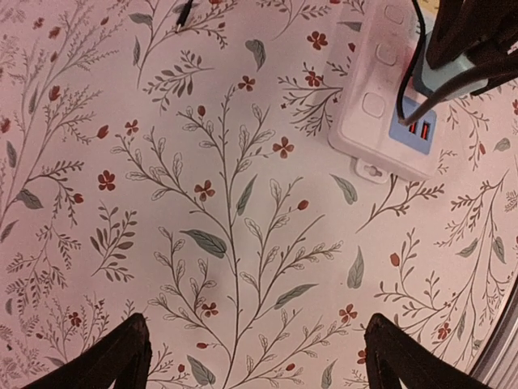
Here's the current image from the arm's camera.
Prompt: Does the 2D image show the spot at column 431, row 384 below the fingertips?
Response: Yes.

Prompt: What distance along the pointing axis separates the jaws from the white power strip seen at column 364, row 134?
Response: Projected onto the approach axis, the distance from the fingertips to the white power strip seen at column 364, row 134 comes to 9.9 cm.

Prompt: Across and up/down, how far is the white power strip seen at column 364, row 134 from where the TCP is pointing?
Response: The horizontal and vertical correction to target the white power strip seen at column 364, row 134 is 6.7 cm to the right and 5.1 cm up.

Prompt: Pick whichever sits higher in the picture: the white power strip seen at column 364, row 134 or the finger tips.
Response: The white power strip seen at column 364, row 134 is higher in the picture.

